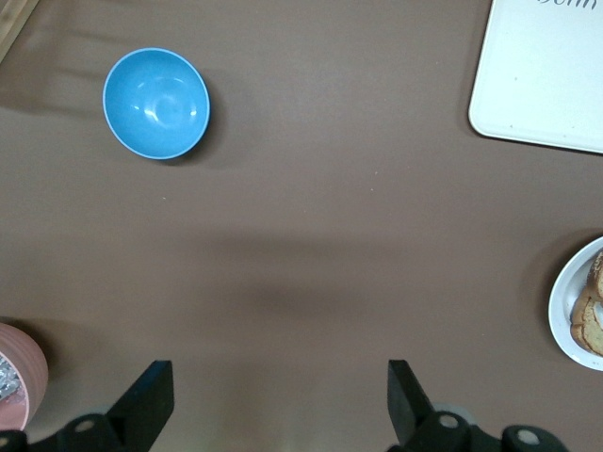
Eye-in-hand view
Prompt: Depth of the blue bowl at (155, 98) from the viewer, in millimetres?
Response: 491 millimetres

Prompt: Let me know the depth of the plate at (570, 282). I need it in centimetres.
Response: 54.2 centimetres

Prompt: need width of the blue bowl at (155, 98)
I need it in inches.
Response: 5.1 inches

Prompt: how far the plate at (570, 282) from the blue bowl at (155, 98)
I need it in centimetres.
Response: 65.5 centimetres

